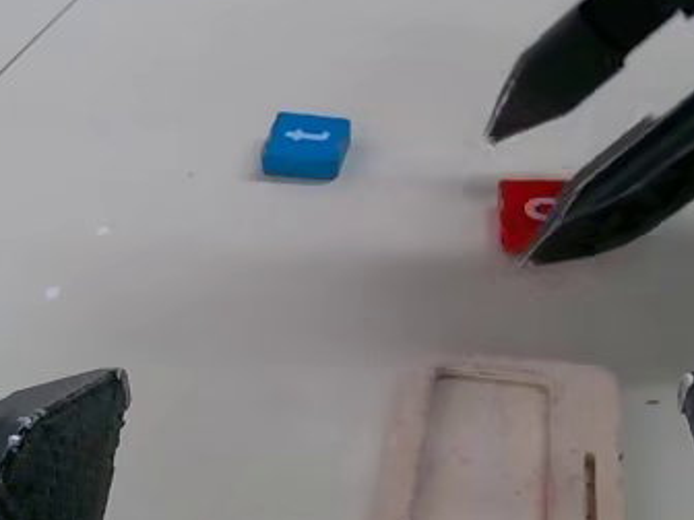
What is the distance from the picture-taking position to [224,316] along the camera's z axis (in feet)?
0.84

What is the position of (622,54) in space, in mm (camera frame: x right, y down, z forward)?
(89, -66, 269)

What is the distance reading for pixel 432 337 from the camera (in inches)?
9.68

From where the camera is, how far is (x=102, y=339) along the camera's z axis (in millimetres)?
249

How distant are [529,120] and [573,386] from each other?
10.6 cm

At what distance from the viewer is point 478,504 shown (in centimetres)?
20.0

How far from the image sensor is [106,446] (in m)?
0.09

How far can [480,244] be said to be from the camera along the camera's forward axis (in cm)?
27.9

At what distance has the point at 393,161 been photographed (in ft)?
1.05

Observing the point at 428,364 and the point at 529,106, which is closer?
the point at 428,364

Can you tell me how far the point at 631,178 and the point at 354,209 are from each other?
9.8 centimetres

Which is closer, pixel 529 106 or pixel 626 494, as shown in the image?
pixel 626 494

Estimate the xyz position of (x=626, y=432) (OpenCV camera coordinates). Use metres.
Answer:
(0.076, 0.047, 0.217)

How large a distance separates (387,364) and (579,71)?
120 mm

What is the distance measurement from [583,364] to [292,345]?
86 millimetres

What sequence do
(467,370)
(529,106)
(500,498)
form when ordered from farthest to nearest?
(529,106), (467,370), (500,498)

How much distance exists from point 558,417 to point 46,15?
13.76 inches

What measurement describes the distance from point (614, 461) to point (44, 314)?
178mm

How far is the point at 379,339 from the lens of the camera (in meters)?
0.25

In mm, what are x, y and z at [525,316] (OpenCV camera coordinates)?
(55, 18, 251)

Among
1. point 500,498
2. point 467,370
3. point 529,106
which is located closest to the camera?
point 500,498

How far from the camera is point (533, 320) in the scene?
25.0 centimetres
